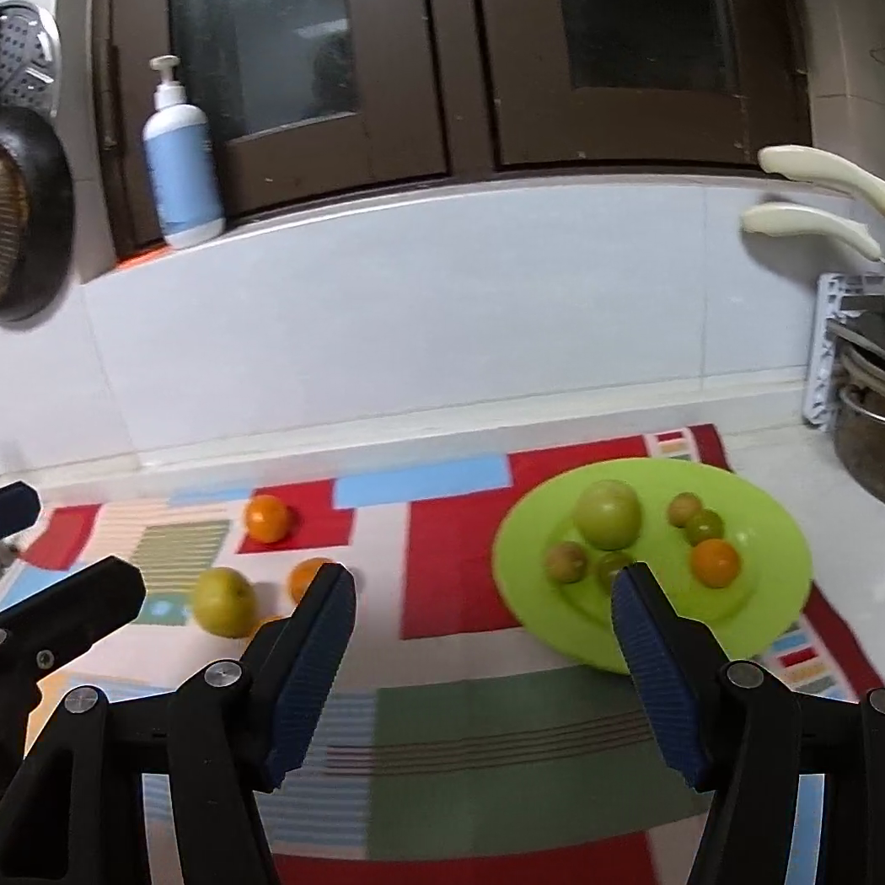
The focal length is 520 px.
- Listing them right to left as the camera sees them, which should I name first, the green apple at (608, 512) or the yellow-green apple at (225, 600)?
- The green apple
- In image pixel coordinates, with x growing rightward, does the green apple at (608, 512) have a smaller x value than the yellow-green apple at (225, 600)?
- No
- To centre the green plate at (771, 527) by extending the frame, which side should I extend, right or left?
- Right
